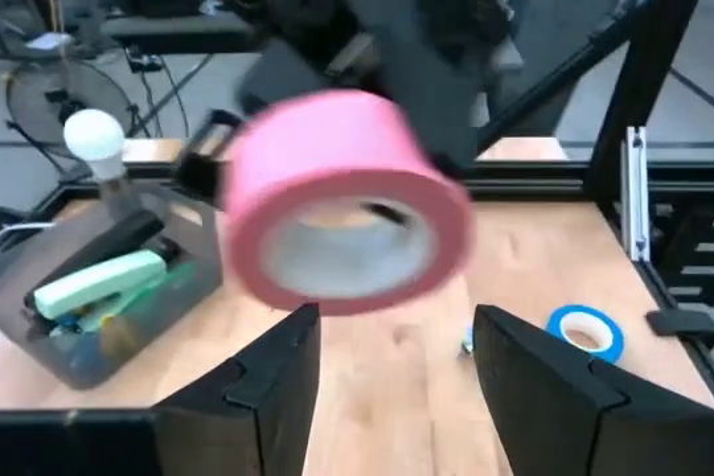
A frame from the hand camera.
Is the pixel column number of the blue tape roll located at (571, 317) higher than that of the image's centre column?
yes
For a viewer looking at a mirror reflection of this photo, which item sits on the right-hand side, the blue tape roll located at (571, 317) or the red tape roll located at (325, 152)?
the red tape roll
Suppose a depth sensor's output is colored so far things are bright and near things are dark. Which of the blue tape roll located at (571, 317) or the red tape roll located at (325, 152) shows up darker?
the red tape roll
